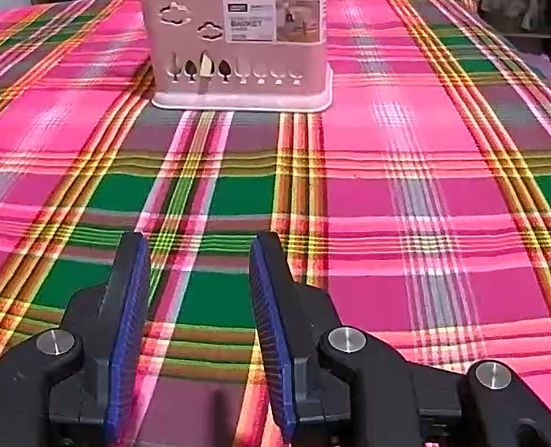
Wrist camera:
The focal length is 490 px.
estimated depth of the chopstick-filled pink basket seen at 239,22	33.3 centimetres
viewer distance to pixel 20,387	6.7 centimetres
farther one between pixel 393,225 and pixel 138,97	pixel 138,97
lens-to-pixel 357,305 distance	22.6 centimetres
straight-line distance pixel 154,445 to the chopstick-filled pink basket seen at 239,22	28.3 centimetres
range pixel 357,305 to pixel 464,214	9.4 centimetres
true distance pixel 138,97 to pixel 309,402	37.4 centimetres
pixel 309,402-pixel 154,445 closer to camera	pixel 309,402
